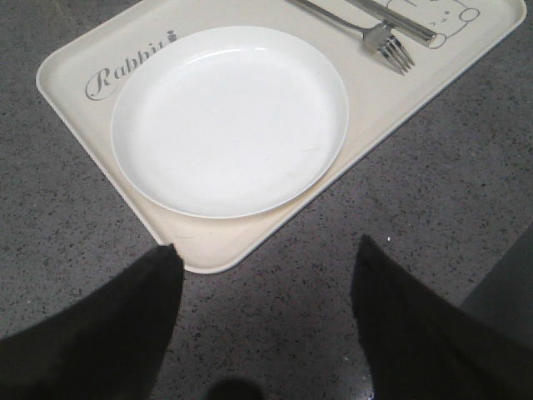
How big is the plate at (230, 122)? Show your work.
Physical size ≈ 18.4 cm
Opposite edges: (112, 122), (347, 122)
Apparent size = 347 - 112 = 235 px
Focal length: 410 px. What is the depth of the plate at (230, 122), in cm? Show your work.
Depth = focal length · physical size / apparent size = 410 · 18.4 / 235 = 32.1 cm
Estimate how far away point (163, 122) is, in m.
0.341
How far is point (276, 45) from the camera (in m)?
0.358
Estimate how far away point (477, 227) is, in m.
0.278
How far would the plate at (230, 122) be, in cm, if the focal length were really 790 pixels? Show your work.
Depth = focal length · physical size / apparent size = 790 · 18.4 / 235 = 61.9 cm
